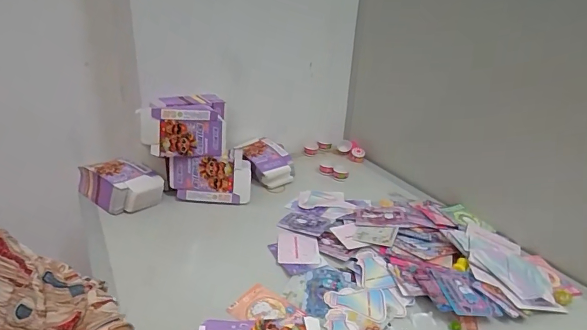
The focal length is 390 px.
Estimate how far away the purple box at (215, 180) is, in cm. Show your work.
Opposite edges: (169, 176), (251, 176)
True size: about 15.4 cm
Apparent size = 251 - 169 = 82 px
Distance = focal length * true size / apparent size = 390 * 15.4 / 82 = 73.2 cm
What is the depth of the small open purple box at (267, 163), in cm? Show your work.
Opposite edges: (253, 139), (284, 185)
True size: about 11.9 cm
Apparent size = sqrt((284 - 253)^2 + (185 - 139)^2) = 55 px
Distance = focal length * true size / apparent size = 390 * 11.9 / 55 = 84.4 cm
